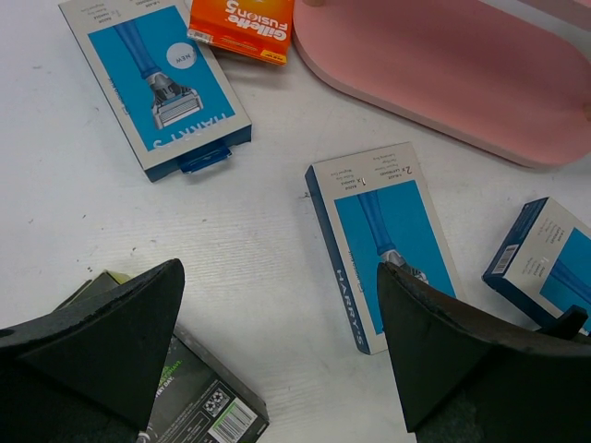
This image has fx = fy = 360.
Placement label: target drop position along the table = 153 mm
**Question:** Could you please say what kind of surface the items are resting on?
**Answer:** A white tabletop.

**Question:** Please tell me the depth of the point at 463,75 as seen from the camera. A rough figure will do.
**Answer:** Approx. 41 centimeters

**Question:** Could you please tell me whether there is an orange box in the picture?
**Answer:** Yes, there is.

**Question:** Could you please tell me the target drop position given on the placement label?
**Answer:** The target drop position along the table is 153 mm.

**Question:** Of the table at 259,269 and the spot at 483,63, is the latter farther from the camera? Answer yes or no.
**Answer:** Yes

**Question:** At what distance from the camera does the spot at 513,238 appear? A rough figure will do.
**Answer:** Approx. 39 centimeters

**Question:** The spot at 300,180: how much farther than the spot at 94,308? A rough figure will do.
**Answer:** Approx. 29 centimeters

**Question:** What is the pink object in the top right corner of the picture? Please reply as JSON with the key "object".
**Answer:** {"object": "pink tray"}

